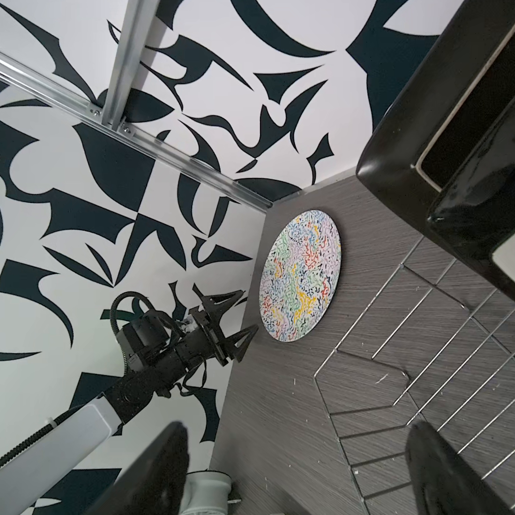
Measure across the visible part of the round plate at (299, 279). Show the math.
Actual size: about 25.2 cm
Edge pixels: (278, 339), (322, 212)
Size in the image = sqrt((322 - 278)^2 + (339 - 212)^2) = 134 px
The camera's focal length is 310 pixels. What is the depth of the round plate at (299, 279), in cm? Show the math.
Distance from the camera = focal length * actual size / size in the image = 310 * 25.2 / 134 = 58.3 cm
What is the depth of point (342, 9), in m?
0.376
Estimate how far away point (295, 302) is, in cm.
61.9
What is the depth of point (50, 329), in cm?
60.2
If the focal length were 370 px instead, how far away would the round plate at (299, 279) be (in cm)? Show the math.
Distance from the camera = focal length * actual size / size in the image = 370 * 25.2 / 134 = 69.6 cm
